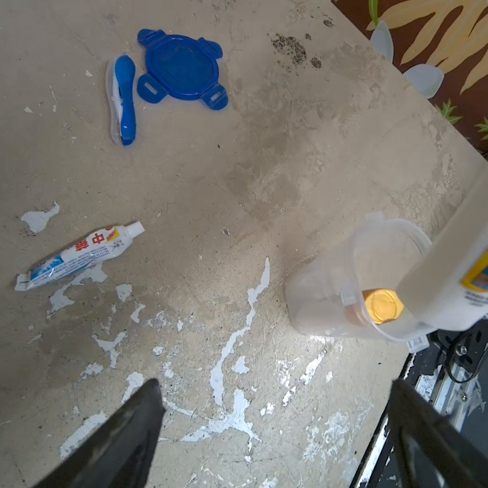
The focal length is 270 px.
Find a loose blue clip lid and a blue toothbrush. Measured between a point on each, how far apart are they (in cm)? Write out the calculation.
Loose blue clip lid: at (180, 66), depth ≈ 33.8 cm
Blue toothbrush: at (124, 99), depth ≈ 29.5 cm
Difference in the image plane ≈ 7.4 cm
Depth difference = 33.8 − 29.5 = 4.3 cm
Total distance = √(difference in the image plane² + depth difference²) = √(7.4² + 4.3²) = 8.6 cm
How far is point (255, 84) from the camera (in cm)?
37.4
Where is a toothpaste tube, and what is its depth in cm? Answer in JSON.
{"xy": [85, 256], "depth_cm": 23.9}
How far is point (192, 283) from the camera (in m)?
0.28
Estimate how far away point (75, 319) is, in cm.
23.7
